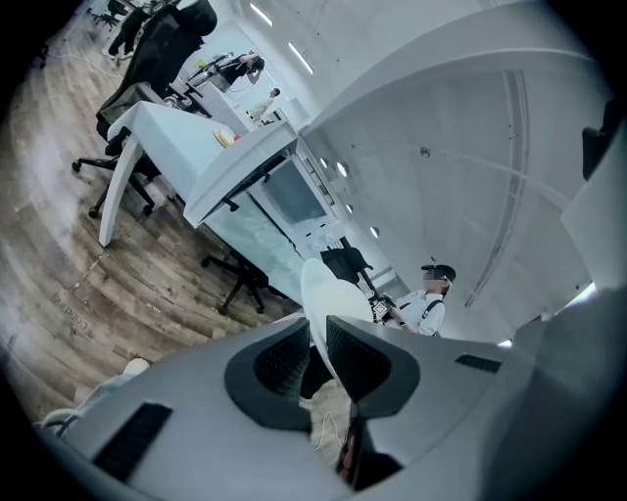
Is point 290,167 out past 10 inches from the camera?
Answer:
Yes
point 217,277 vs point 320,244, which is further away
Answer:
Point 217,277
How much distance lies between point 312,228 and point 343,277, point to point?
Answer:
Approx. 26.6 inches
Relative to the camera, is point 292,132 nearer than point 312,228?
Answer:
Yes
